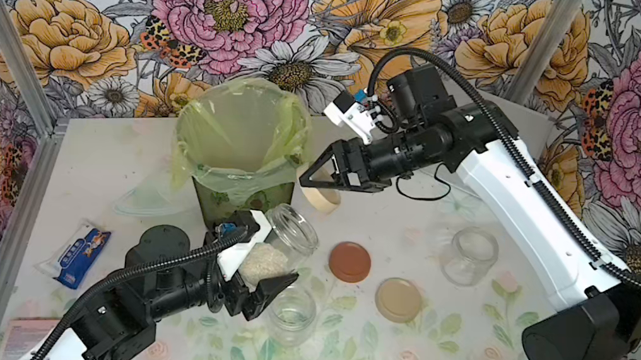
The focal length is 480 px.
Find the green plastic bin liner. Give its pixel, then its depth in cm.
(245, 139), 93.8 cm
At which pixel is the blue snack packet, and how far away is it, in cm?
(72, 259), 95.1 cm
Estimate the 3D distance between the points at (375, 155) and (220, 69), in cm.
60.0
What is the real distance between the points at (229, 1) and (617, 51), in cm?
75.4
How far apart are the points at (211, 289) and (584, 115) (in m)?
0.860
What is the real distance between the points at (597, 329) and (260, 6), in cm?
83.1
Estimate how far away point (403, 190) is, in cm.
66.0
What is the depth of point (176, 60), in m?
1.133
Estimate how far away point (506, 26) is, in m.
1.071
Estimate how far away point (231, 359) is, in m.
0.858
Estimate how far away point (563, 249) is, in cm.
46.5
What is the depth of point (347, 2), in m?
1.019
